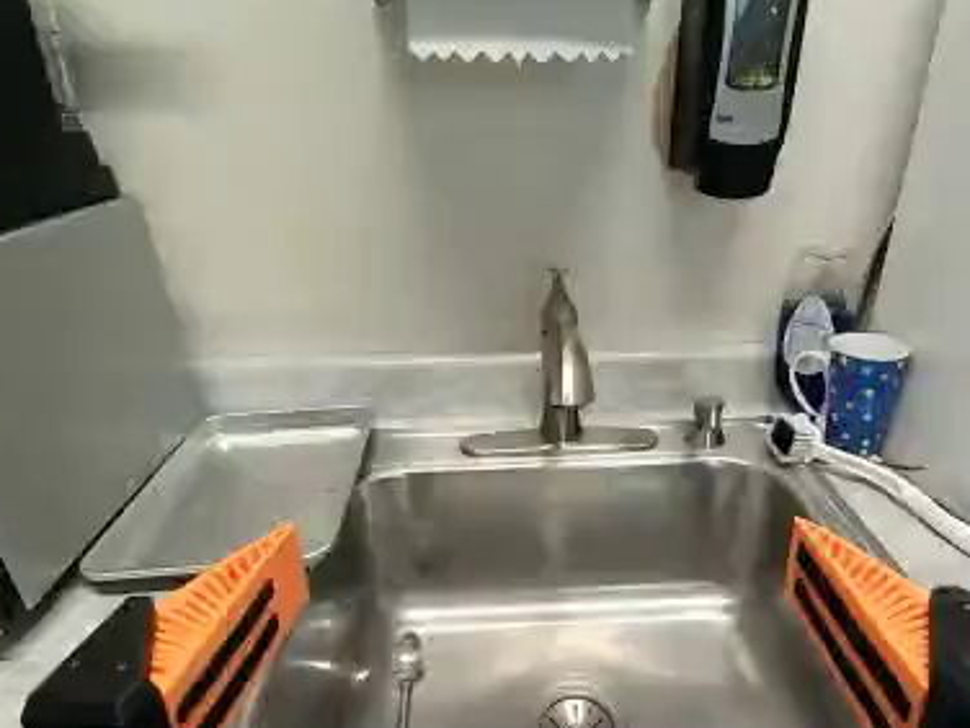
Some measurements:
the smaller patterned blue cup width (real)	13 cm
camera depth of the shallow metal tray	76 cm
